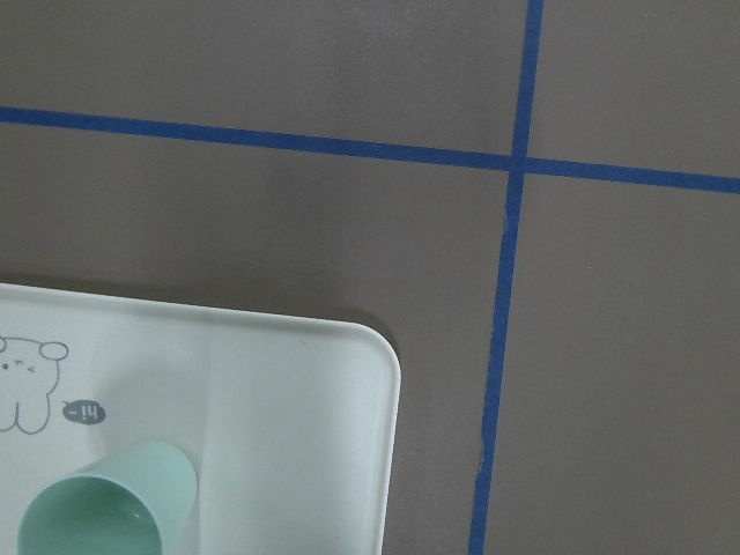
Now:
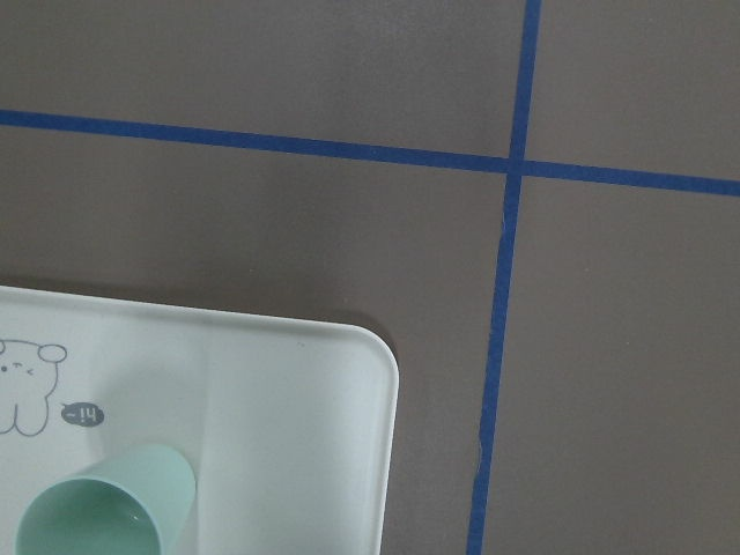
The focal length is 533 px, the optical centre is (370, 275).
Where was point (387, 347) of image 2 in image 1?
[389, 345]
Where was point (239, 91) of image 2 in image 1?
[241, 89]
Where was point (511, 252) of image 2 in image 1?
[514, 250]
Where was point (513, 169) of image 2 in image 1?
[516, 166]
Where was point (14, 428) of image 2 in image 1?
[15, 426]
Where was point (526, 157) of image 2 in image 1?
[529, 155]
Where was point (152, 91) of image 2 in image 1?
[153, 89]
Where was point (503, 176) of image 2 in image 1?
[505, 173]
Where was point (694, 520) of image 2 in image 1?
[697, 519]
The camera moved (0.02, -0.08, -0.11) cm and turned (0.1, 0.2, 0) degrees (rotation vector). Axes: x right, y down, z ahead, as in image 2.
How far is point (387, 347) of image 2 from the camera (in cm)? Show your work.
In image 1: (389, 345)
Lens distortion: small
Without the rotation = (389, 345) rotated by (-0.1, -0.2, 0) degrees = (387, 346)
Disparity in y = 346 - 347 = -1 px, too small to triangulate
Depth by eye: about 34.3 cm
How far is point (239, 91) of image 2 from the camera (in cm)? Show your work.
In image 1: (241, 89)
Lens distortion: small
Without the rotation = (241, 89) rotated by (-0.1, -0.2, 0) degrees = (239, 90)
Disparity in y = 90 - 91 = -1 px, too small to triangulate
Depth by eye: about 34.9 cm
